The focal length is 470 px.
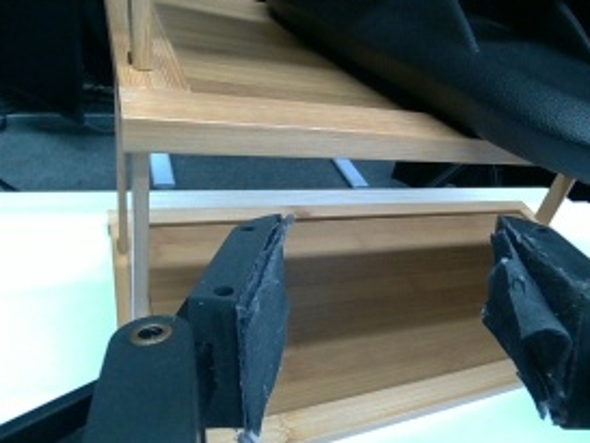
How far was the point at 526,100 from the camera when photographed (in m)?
0.137

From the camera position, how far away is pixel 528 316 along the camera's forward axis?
0.078 metres

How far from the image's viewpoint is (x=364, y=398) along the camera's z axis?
282mm

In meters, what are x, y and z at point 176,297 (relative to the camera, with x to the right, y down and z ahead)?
(-0.080, 0.052, 0.331)

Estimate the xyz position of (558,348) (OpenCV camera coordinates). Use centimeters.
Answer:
(4.4, 2.1, 7.3)

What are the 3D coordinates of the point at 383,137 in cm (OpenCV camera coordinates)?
(2.8, -2.7, 14.8)

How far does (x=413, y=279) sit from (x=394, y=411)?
14.1 cm

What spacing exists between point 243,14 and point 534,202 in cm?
48.2

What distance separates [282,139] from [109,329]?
0.731 feet

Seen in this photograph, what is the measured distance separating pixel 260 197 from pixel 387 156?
13.00 inches

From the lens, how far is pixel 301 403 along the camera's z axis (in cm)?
27.8

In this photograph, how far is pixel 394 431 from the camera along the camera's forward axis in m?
0.277

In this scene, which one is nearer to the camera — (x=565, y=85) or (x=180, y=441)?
(x=180, y=441)

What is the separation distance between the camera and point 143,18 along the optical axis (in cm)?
14.4

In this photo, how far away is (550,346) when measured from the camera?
75 mm

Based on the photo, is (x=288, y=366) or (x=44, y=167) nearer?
(x=288, y=366)

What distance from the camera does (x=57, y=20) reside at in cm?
148.5

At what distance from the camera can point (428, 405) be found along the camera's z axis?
0.938ft

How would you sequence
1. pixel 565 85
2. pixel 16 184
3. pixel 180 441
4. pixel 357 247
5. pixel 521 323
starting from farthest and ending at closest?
1. pixel 16 184
2. pixel 357 247
3. pixel 565 85
4. pixel 521 323
5. pixel 180 441

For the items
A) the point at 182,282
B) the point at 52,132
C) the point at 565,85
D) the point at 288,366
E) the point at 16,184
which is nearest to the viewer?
the point at 565,85

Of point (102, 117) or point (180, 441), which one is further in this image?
point (102, 117)

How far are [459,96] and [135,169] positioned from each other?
0.115 m

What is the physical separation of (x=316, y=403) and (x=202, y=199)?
0.239 metres
